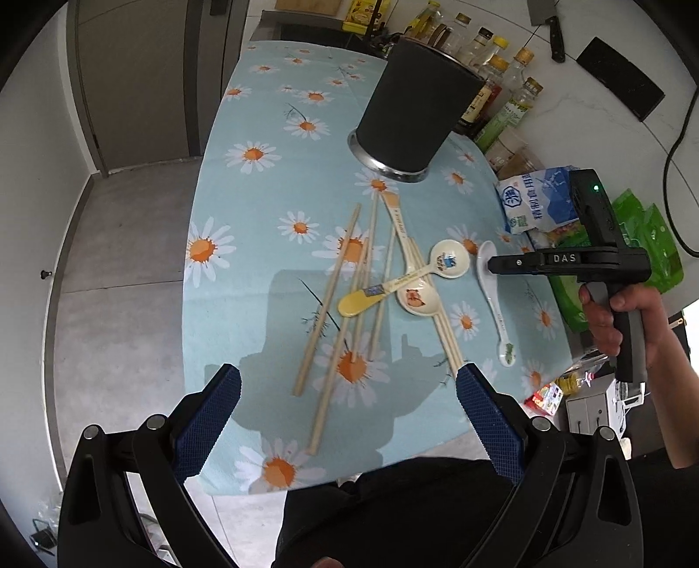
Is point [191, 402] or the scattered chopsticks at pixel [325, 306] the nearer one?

Closer: point [191, 402]

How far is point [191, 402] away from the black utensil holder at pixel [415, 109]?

Roughly 30.2 centimeters.

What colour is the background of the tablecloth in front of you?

Light blue

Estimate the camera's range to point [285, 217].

24.0 centimeters, roughly.

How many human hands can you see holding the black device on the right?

One

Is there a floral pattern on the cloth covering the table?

Yes, the cloth is printed with daisy-like flowers.

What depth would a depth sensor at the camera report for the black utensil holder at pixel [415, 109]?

Roughly 23.0 centimeters.

